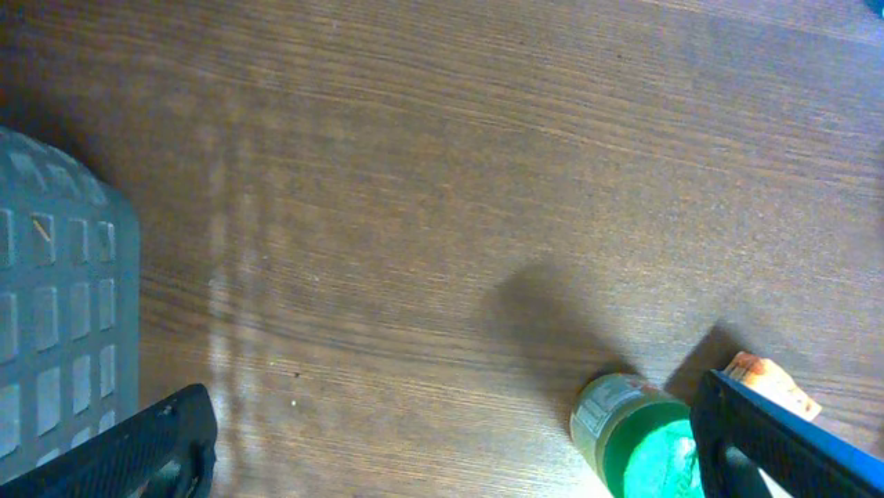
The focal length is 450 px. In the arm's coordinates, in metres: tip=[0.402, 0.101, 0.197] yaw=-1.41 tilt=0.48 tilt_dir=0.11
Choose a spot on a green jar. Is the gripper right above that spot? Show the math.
Green jar: at (630, 423)
Going straight down, the gripper lands at: (432, 306)
Offset right in the image ≈ 0.106 m
Offset up in the image ≈ -0.054 m
Image right, in the arm's axes = (cos(yaw), sin(yaw)) = (cos(-1.41), sin(-1.41)) = (0.160, -0.987)
Image up, in the arm's axes = (-sin(yaw), cos(yaw)) = (0.987, 0.160)
Move = offset right × image right + offset up × image up = 0.106 × (0.160, -0.987) + (-0.054) × (0.987, 0.160) = (-0.036, -0.113) m
Target = tip + move = (0.402, 0.101) + (-0.036, -0.113) = (0.366, -0.012) m
Distance to move = √((-0.036)² + (-0.113)²) = 0.119 m
Lined up (within 0.02 m)? 0.119 ≥ 0.02, so no
